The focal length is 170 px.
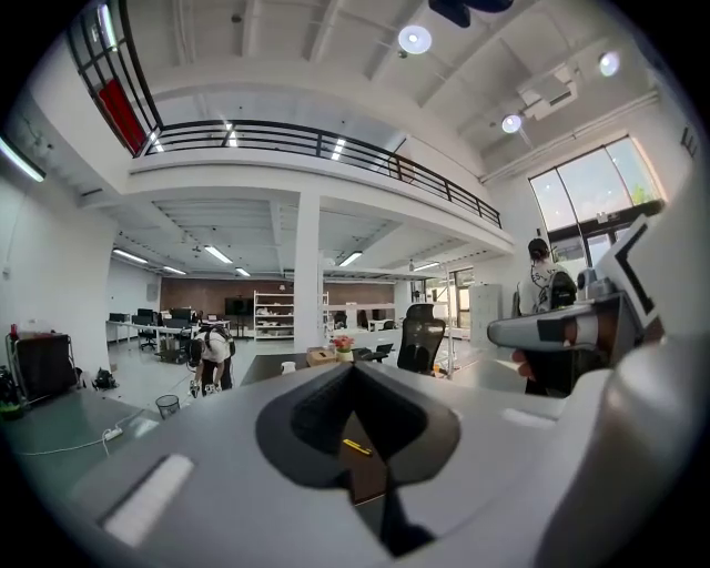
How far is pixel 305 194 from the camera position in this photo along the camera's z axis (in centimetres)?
153.4

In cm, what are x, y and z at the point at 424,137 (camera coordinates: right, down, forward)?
(167.2, -335.7, 289.6)

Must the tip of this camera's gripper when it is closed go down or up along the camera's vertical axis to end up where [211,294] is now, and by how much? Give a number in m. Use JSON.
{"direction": "down", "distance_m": 0.295}

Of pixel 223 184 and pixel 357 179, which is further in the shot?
pixel 357 179

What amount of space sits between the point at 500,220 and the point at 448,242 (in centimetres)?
224.6

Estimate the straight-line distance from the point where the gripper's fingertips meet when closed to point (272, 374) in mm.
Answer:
977

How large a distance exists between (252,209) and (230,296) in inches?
160.02

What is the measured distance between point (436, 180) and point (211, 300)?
7.037m

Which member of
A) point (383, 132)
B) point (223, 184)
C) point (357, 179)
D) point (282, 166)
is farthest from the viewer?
point (383, 132)

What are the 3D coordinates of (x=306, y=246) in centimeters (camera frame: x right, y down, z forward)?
(-40.8, -34.5, 149.7)

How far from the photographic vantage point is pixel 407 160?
2385 millimetres

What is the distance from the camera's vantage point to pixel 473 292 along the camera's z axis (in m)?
4.310

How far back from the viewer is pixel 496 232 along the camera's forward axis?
2.937 m

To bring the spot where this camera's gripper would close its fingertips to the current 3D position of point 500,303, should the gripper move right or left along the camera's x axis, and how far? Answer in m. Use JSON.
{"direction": "right", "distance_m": 4.137}

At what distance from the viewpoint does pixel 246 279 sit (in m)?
5.083

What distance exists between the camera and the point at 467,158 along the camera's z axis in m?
3.507

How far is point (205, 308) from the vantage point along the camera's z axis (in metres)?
4.491

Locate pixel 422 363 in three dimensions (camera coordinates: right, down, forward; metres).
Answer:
(0.619, 0.691, 1.310)

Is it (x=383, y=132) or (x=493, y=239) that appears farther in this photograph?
(x=383, y=132)

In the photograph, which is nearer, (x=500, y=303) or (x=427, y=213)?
(x=427, y=213)

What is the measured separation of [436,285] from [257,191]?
5.543 meters

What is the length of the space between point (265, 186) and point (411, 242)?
10.288ft

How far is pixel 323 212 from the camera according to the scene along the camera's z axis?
7.729ft

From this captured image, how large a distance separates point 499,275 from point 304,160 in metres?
5.405

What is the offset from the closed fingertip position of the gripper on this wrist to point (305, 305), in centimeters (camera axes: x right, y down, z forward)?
(-40.8, 13.8, 133.3)

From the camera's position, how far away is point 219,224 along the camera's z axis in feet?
7.751

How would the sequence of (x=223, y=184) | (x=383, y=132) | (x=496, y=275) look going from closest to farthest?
(x=223, y=184) → (x=383, y=132) → (x=496, y=275)
